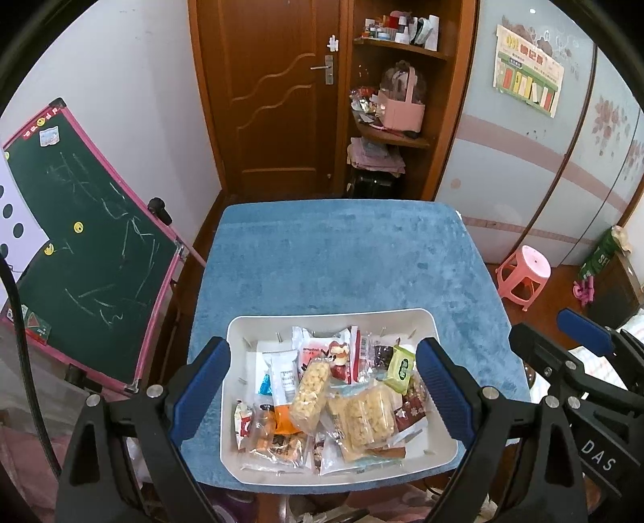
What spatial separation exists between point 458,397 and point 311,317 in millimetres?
308

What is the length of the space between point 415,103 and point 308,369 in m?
1.069

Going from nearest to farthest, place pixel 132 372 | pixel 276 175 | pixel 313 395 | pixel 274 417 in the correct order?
1. pixel 313 395
2. pixel 274 417
3. pixel 132 372
4. pixel 276 175

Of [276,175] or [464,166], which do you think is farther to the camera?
[276,175]

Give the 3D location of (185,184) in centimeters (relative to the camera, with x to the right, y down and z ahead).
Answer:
(-77.6, -50.9, 121.2)

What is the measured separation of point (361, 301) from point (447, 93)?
2.699 feet

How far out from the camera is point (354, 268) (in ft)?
1.711

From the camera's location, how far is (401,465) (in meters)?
0.268

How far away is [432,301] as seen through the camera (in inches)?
18.52

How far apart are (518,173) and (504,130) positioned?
0.267 meters

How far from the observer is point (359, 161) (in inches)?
46.90

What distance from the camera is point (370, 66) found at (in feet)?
3.289

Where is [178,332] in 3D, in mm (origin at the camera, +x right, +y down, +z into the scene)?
(-730, 310, 1108)

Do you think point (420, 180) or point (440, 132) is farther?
point (420, 180)

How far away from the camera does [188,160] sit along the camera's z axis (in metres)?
1.202

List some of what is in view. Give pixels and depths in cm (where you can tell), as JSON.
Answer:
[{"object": "orange-and-clear pack", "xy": [277, 418]}, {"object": "brown wooden door", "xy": [277, 97], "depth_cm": 120.6}, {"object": "small green packet", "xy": [400, 363], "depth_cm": 35.8}, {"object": "pink basket", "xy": [403, 109], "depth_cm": 84.0}, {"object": "bench", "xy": [342, 250], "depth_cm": 55.1}, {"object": "white tray", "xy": [423, 317], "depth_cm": 37.0}]

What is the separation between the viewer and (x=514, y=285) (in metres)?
1.125

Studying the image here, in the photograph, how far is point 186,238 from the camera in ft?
4.257
